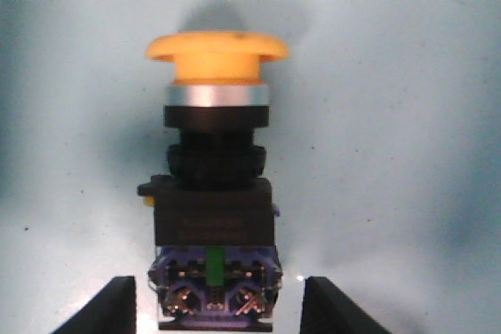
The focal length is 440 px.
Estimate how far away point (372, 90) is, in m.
0.142
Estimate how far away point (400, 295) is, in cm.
15.4
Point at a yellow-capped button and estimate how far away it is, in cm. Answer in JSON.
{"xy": [206, 57], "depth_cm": 11.0}
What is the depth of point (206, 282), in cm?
11.9
